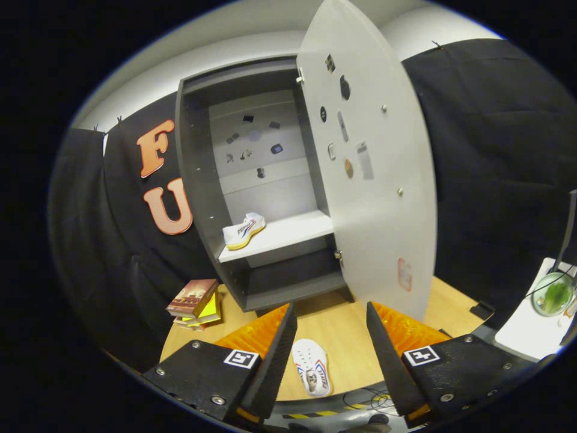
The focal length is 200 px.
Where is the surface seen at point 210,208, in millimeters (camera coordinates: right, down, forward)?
(-241, -30, 572)

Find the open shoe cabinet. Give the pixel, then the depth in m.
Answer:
[201, 198], 0.520 m

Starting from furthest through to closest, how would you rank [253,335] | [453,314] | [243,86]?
[243,86]
[453,314]
[253,335]

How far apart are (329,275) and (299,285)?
0.10 metres

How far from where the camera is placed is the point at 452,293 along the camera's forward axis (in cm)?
40.1

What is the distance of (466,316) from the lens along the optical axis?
29.9 cm

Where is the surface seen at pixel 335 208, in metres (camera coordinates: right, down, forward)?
(0.107, -0.022, 0.446)

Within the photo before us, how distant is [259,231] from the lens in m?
0.66

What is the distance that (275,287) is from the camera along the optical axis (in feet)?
1.93

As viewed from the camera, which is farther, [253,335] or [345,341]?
[345,341]

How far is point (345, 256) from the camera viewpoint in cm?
47.6

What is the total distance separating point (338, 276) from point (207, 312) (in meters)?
0.49

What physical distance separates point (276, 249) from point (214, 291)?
1.095 feet

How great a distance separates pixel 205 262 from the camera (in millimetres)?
937

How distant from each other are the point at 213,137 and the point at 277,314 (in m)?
0.78

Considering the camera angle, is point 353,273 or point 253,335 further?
point 353,273

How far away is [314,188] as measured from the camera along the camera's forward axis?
0.75m

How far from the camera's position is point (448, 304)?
0.38 m
